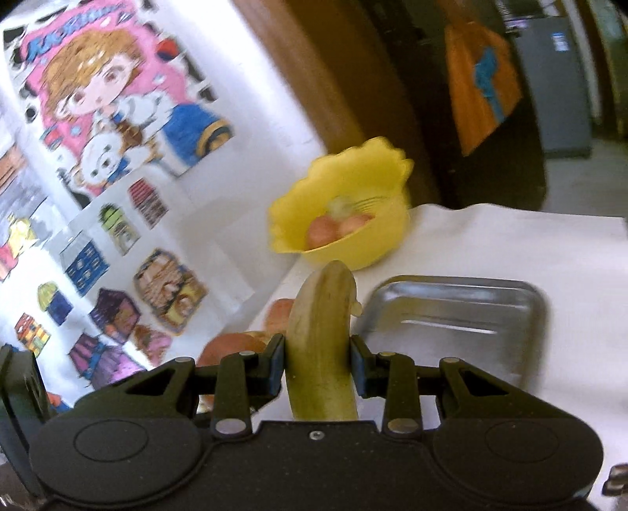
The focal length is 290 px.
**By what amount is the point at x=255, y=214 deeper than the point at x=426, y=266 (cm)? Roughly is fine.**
10

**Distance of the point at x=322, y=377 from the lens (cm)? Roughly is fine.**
11

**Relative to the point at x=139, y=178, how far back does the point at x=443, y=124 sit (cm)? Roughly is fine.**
27

